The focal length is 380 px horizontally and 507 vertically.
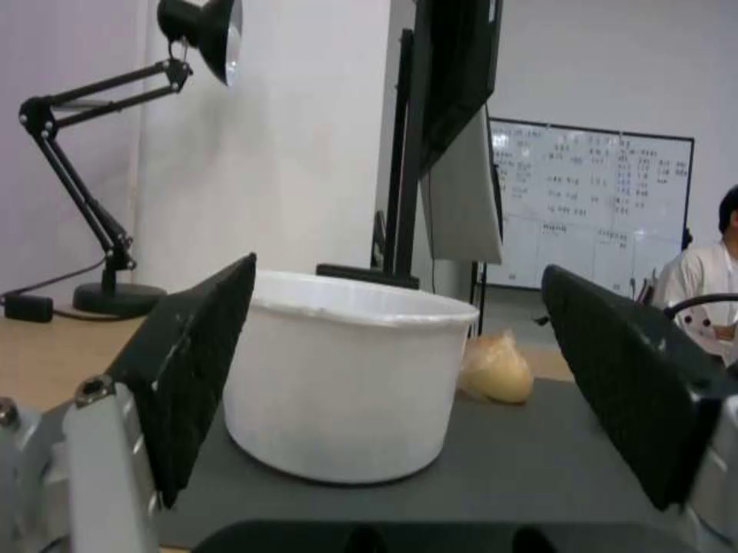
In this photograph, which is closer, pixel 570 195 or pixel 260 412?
pixel 260 412

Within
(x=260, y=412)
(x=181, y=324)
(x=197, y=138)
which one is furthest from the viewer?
(x=197, y=138)

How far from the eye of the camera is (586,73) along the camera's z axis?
2.866 meters

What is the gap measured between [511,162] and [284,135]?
2.395 m

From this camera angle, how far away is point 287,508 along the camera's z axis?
227 millimetres

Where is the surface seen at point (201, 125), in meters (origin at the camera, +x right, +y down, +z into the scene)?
(-0.381, -0.256, 0.843)

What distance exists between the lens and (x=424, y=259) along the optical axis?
2.947 metres

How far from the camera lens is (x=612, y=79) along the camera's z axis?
286.4 centimetres

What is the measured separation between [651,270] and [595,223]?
0.537m

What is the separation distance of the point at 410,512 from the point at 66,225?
910 mm

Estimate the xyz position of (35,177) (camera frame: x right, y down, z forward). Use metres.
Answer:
(-0.721, -0.160, 0.800)

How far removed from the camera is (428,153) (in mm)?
1207

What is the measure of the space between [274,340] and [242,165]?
0.682 meters

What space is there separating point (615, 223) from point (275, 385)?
10.837ft

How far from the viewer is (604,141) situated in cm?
283.8

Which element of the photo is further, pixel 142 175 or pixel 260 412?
pixel 142 175

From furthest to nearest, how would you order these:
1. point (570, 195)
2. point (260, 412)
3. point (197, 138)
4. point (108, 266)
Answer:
point (570, 195)
point (197, 138)
point (108, 266)
point (260, 412)

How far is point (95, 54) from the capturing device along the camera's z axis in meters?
0.800

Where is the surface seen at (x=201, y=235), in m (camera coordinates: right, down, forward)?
(-0.381, -0.069, 0.848)

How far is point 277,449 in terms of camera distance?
0.256m

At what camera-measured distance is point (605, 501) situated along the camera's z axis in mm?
276

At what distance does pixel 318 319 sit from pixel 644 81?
3.599m

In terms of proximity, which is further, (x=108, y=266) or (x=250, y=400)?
(x=108, y=266)
